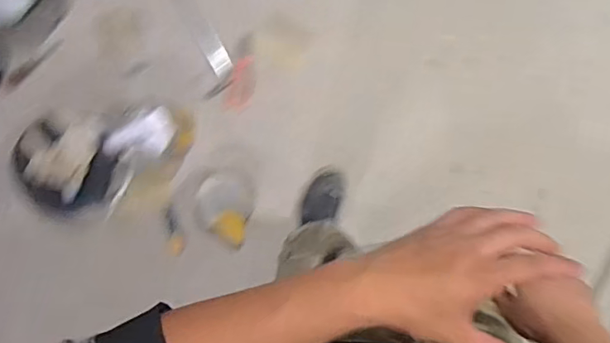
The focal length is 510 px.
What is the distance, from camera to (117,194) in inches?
53.01

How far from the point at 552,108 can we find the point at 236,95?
0.800 metres

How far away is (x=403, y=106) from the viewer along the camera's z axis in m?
1.325

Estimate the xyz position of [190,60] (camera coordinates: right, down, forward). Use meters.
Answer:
(-0.301, -0.293, 1.337)

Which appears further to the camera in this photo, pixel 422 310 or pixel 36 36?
pixel 36 36

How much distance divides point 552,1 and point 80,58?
3.920 ft

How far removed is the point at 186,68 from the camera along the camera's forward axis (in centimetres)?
133.8

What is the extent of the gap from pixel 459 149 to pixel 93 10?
1.001 meters

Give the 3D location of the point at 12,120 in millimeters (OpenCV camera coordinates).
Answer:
(-764, -134, 1326)

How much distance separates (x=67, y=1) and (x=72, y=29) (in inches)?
2.76

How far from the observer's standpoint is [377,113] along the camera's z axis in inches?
52.64

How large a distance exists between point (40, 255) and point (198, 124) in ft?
2.156

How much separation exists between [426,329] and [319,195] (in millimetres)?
981

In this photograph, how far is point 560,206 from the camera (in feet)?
4.202

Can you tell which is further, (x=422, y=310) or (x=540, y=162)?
(x=540, y=162)

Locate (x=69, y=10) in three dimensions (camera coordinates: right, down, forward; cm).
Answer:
(-61.0, -41.9, 130.9)

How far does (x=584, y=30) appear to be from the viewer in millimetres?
1238

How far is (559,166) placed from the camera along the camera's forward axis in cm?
127.0

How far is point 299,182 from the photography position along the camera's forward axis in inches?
53.56

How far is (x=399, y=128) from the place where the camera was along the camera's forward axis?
133.2cm
